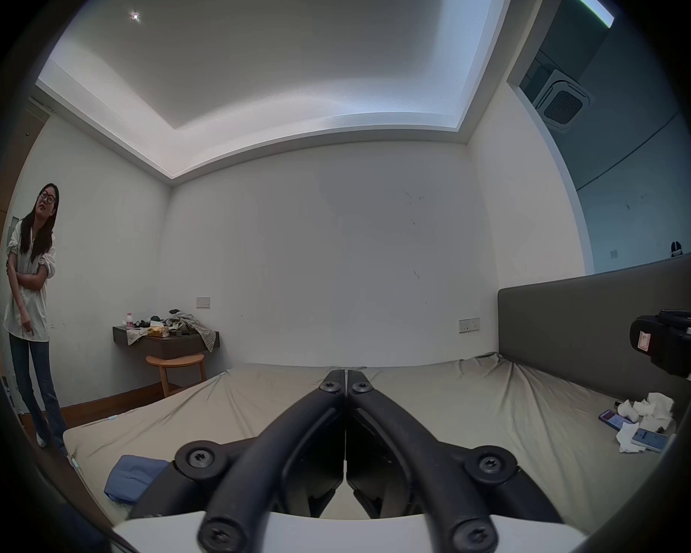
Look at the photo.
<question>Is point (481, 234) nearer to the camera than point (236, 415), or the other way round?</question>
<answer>point (236, 415)</answer>
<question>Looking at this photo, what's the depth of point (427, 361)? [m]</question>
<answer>~1.39 meters</answer>
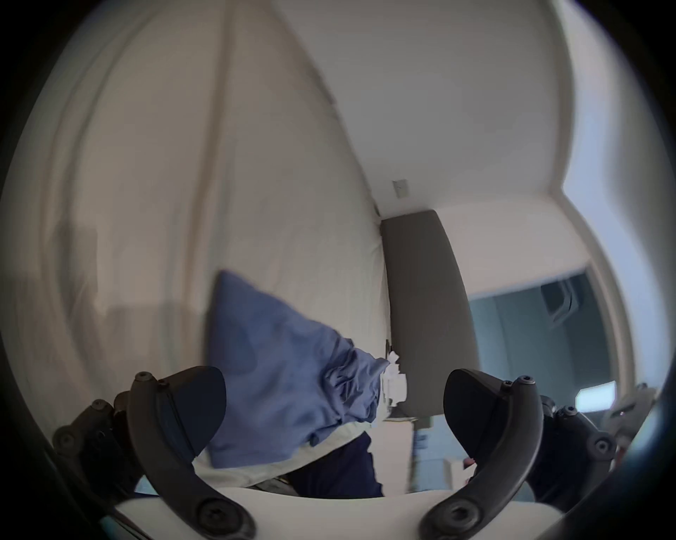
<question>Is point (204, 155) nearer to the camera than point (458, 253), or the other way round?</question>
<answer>point (204, 155)</answer>
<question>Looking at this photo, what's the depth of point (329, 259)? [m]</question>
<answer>~0.44 meters</answer>
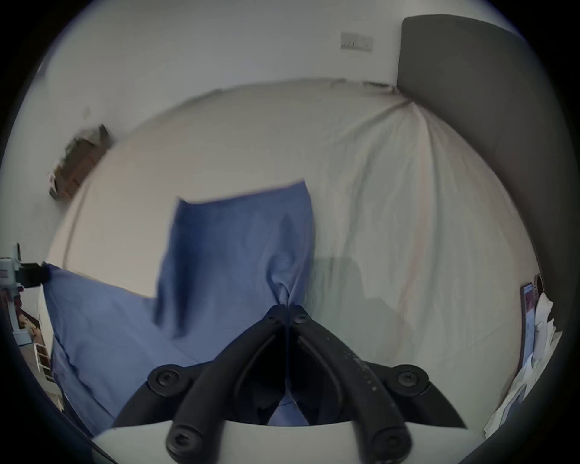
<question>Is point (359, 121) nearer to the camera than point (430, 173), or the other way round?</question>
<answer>point (430, 173)</answer>
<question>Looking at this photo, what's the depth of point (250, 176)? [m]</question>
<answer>~0.24 meters</answer>
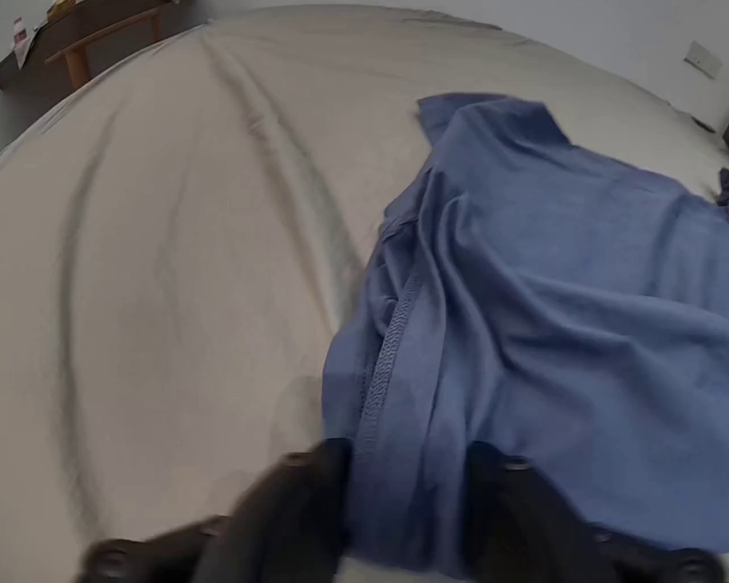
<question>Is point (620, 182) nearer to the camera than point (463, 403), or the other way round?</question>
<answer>point (463, 403)</answer>
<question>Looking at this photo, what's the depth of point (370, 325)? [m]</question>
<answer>~0.15 meters</answer>
